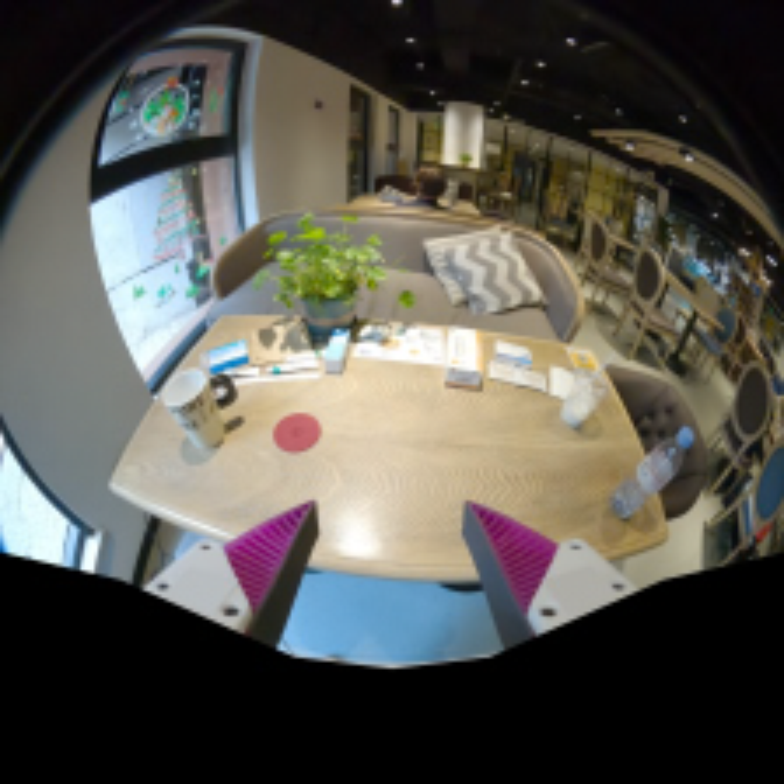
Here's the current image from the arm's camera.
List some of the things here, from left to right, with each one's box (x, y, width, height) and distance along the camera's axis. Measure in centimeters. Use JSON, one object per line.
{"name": "paper coffee cup", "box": [161, 368, 63, 80], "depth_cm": 47.1}
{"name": "gray sofa", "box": [206, 210, 378, 133], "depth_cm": 149.7}
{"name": "black tape roll", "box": [210, 374, 28, 36], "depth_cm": 51.7}
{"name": "potted green plant", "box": [252, 214, 133, 122], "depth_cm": 62.4}
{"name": "red round coaster", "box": [273, 413, 49, 39], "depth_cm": 54.0}
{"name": "white small box", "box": [322, 329, 28, 45], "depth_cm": 64.2}
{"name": "gray zigzag pillow", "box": [444, 234, 102, 81], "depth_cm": 129.5}
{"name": "clear plastic cup", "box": [560, 371, 49, 59], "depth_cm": 50.7}
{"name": "wooden chair", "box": [581, 217, 53, 91], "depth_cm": 229.8}

